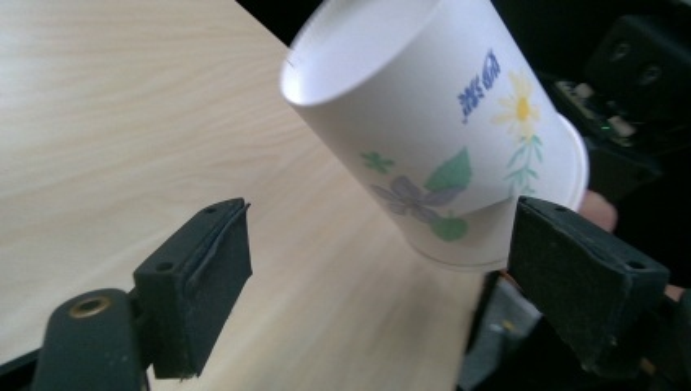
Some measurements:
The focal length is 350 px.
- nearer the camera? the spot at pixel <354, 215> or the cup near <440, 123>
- The cup near <440, 123>
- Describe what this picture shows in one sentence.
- A white paper cup with a floral print is tilted above a pale wood-grain surface, with black gripper jaws in the foreground.
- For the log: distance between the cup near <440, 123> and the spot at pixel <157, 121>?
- 27.0 centimetres
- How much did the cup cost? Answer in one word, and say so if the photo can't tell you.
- Unknown
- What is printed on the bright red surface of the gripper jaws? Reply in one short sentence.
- The gripper jaws are black, not bright red, and no print is visible on them.
